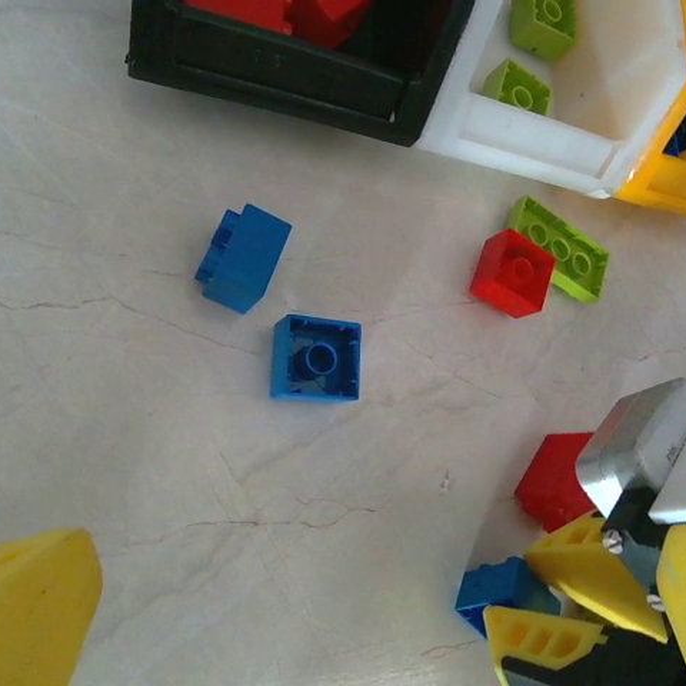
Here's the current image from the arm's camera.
Input: Do you disagree or agree: the gripper isn't to the right of the blue lego at column 236, row 267 in the wrist camera image.
Output: disagree
Input: Which side of the lime green brick at column 579, row 256 needs a block so the blue lego at column 236, row 267 can't slide sideways into it, right or left, from the camera's view?
Output: left
